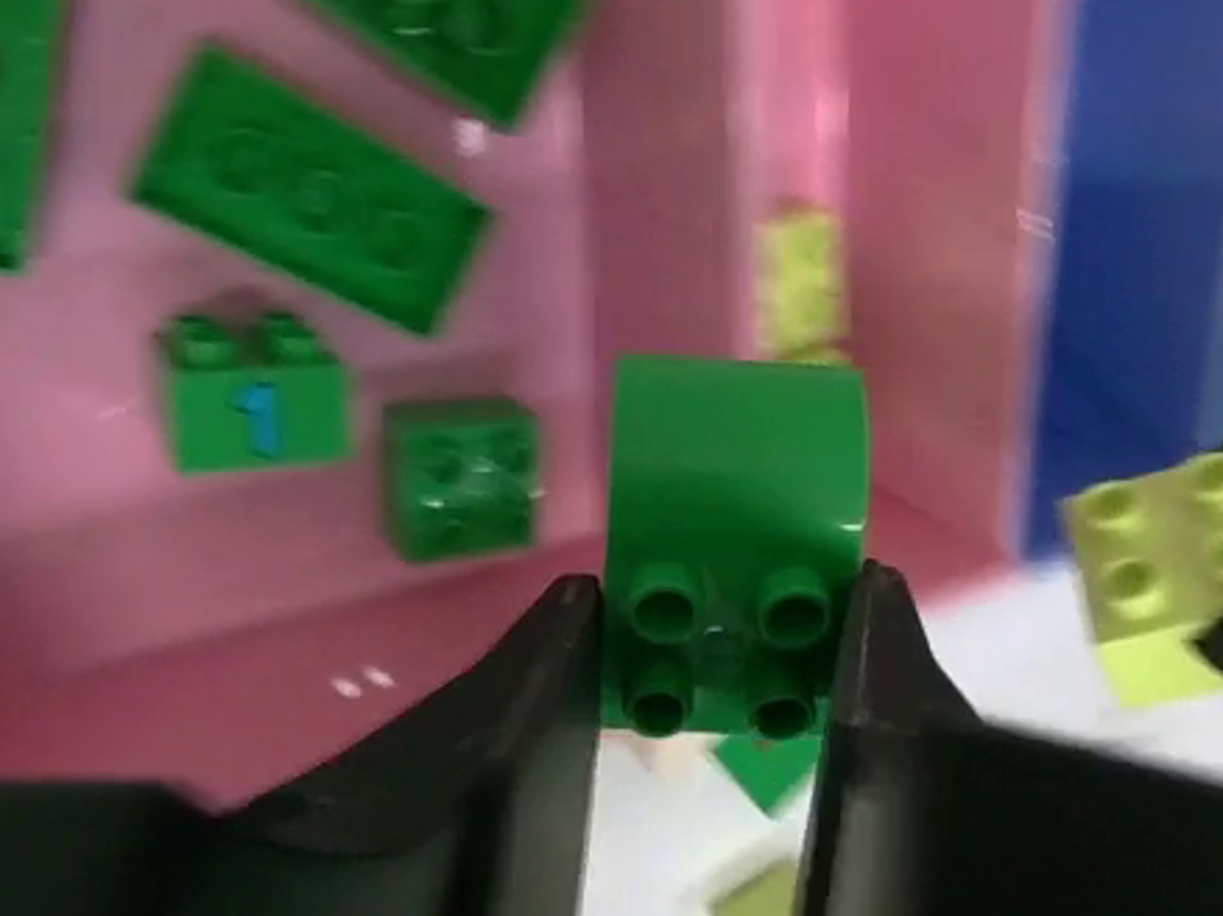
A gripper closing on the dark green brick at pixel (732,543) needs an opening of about 31 millimeters.
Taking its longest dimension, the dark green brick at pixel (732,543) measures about 49 millimeters.
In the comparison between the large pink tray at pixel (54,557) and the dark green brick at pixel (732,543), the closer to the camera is the dark green brick.
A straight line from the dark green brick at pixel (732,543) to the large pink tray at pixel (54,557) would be 159 millimeters long.
